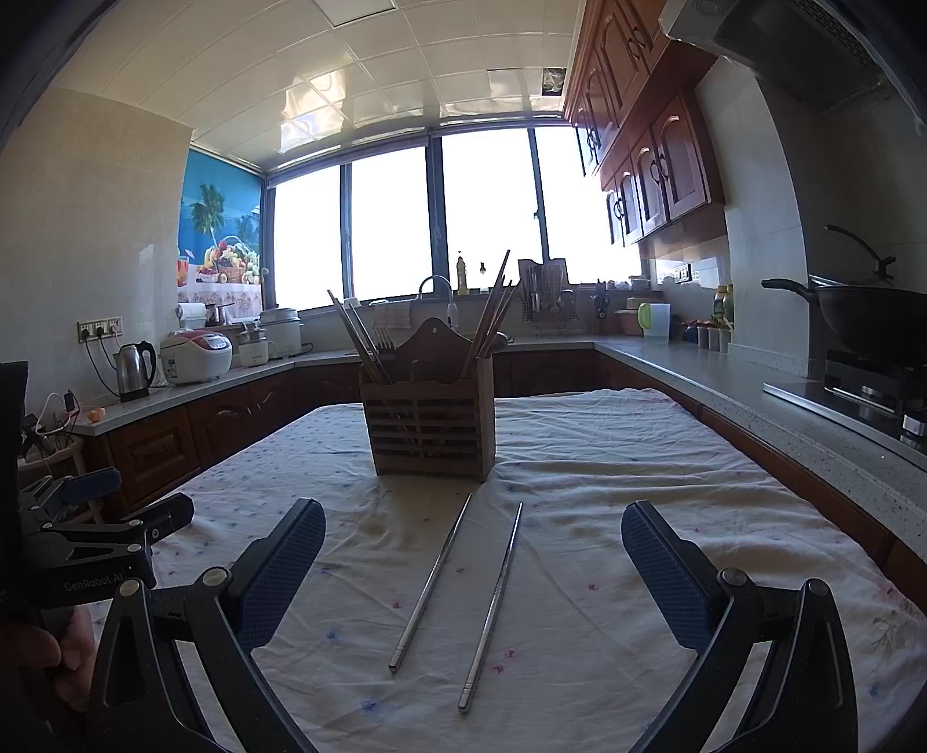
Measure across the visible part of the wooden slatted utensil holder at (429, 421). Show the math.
Real size ≈ 18.7 cm
Opposite edges: (424, 322), (429, 474)
Size in pixels = √((429 - 424)² + (474 - 322)²) = 152 px
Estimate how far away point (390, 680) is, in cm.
14.6
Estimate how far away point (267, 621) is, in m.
0.064
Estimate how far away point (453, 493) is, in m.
0.369
